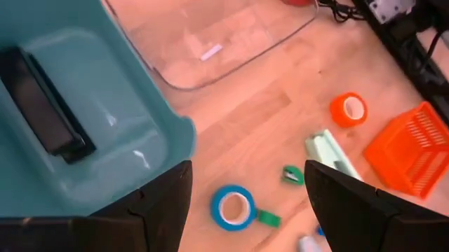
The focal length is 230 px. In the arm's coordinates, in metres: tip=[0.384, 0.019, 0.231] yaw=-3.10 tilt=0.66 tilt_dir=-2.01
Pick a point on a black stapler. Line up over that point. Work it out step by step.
Black stapler: pixel (43, 103)
Spot straight below the gripper: (179, 176)
Gap right in the image ~ -0.157 m
Gap up in the image ~ 0.077 m
Image right, in the arm's axes = (cos(yaw), sin(yaw)) = (cos(-3.10), sin(-3.10)) = (-0.999, -0.042)
Image up, in the arm's axes = (-sin(yaw), cos(yaw)) = (0.042, -0.999)
Move = gap right * image right + gap up * image up = -0.157 * (-0.999, -0.042) + 0.077 * (0.042, -0.999) = (0.160, -0.070) m
New position = tip + move = (0.384, 0.019) + (0.160, -0.070) = (0.544, -0.051) m
Length of the move = sqrt(0.160**2 + (-0.070)**2) = 0.175 m
Lined up before moving (within 0.02 m)? 0.175 >= 0.02, so no
